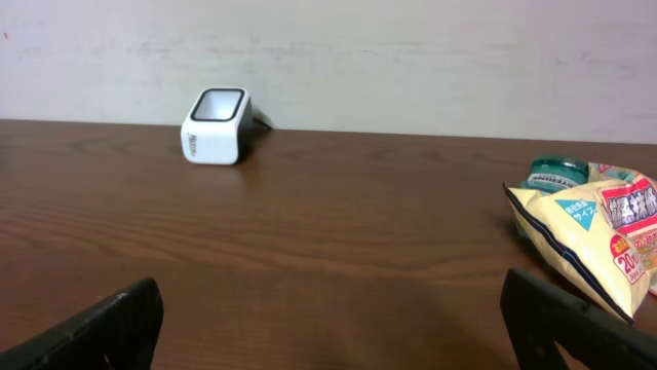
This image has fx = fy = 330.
Check the distance from my fingertips to the yellow snack bag seen at (587, 224).
A: 214.0 cm
B: 26.5 cm
C: 53.1 cm
D: 106.6 cm
Answer: B: 26.5 cm
